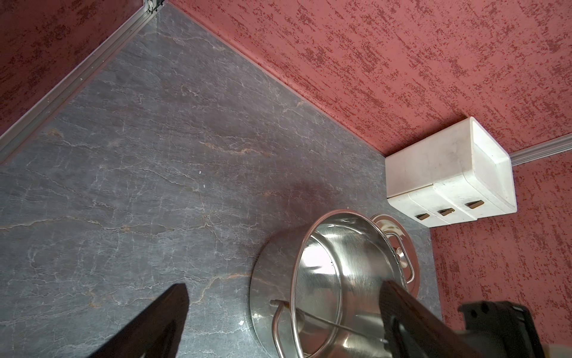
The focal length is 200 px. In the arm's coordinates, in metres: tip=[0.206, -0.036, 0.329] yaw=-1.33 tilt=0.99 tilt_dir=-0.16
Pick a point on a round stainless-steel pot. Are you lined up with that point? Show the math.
Round stainless-steel pot: pixel (324, 265)
Going straight down, the gripper lands at: (190, 276)
Offset right in the picture ≈ 0.304 m
Offset up in the picture ≈ 0.019 m
Picture right, in the arm's axes = (cos(yaw), sin(yaw)) = (cos(-1.33), sin(-1.33)) = (0.238, -0.971)
Picture up, in the arm's axes = (-sin(yaw), cos(yaw)) = (0.971, 0.238)
Move = offset right × picture right + offset up × picture up = 0.304 × (0.238, -0.971) + 0.019 × (0.971, 0.238) = (0.091, -0.291) m
Target = tip + move = (0.206, -0.036) + (0.091, -0.291) = (0.297, -0.327) m
Distance to move = √(0.091² + (-0.291)²) = 0.305 m
Lined up (within 0.02 m)? 0.305 ≥ 0.02, so no
